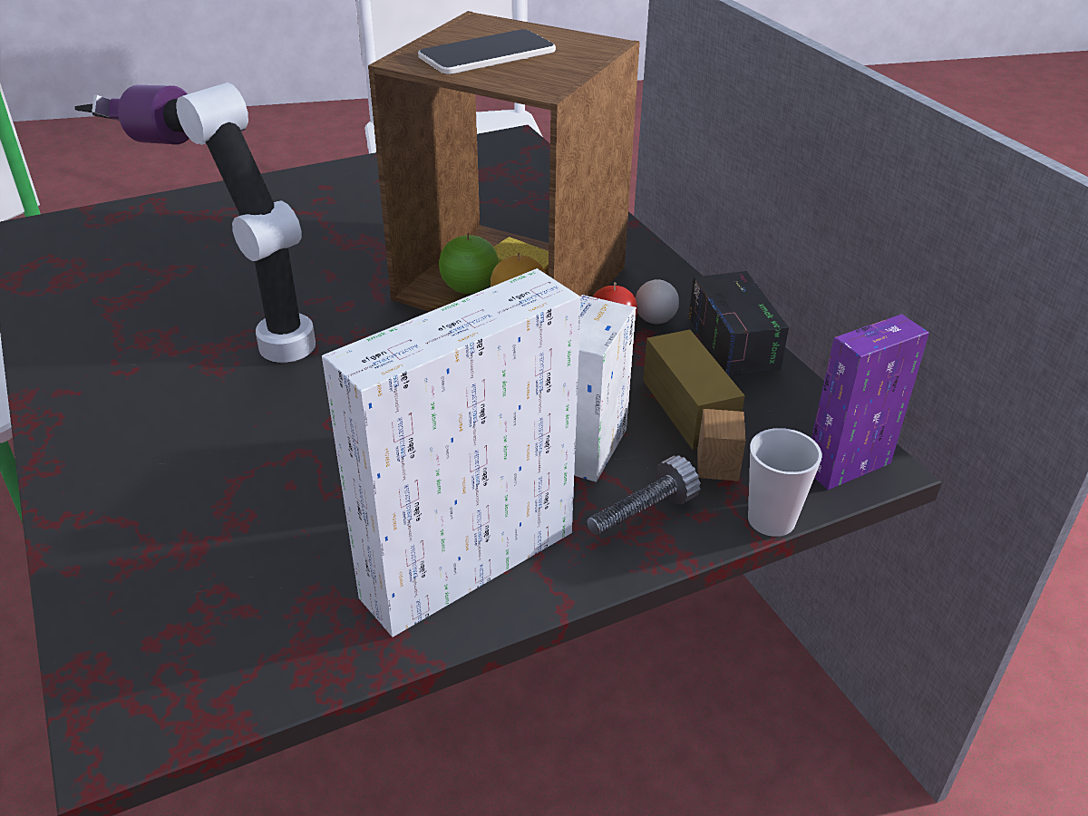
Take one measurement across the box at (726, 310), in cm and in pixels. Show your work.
True size: about 15.1 cm
Edges: (701, 276), (771, 370)
Size in pixels = sqrt((771 - 701)^2 + (370 - 276)^2) = 117 px
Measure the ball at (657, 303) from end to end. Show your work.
True size: about 5.5 cm
Edges: (657, 279), (657, 323)
Size in pixels = 323 - 279 = 44 px
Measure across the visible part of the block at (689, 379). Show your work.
True size: about 8.1 cm
Edges: (659, 404), (714, 359)
Size in pixels = sqrt((714 - 659)^2 + (404 - 359)^2) = 71 px
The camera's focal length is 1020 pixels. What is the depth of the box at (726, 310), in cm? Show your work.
Distance from the camera = focal length * true size / size in pixels = 1020 * 15.1 / 117 = 131.6 cm
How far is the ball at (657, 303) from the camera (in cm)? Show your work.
Distance from the camera = focal length * true size / size in pixels = 1020 * 5.5 / 44 = 127.5 cm
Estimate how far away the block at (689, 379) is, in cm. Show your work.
Distance from the camera = focal length * true size / size in pixels = 1020 * 8.1 / 71 = 116.4 cm
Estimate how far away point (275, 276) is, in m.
1.185
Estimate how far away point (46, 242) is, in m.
1.475
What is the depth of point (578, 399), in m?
1.027
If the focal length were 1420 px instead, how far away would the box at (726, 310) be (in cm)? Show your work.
Distance from the camera = focal length * true size / size in pixels = 1420 * 15.1 / 117 = 183.3 cm
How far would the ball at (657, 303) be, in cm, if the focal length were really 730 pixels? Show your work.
Distance from the camera = focal length * true size / size in pixels = 730 * 5.5 / 44 = 91.2 cm
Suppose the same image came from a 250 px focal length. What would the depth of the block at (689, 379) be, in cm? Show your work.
Distance from the camera = focal length * true size / size in pixels = 250 * 8.1 / 71 = 28.5 cm
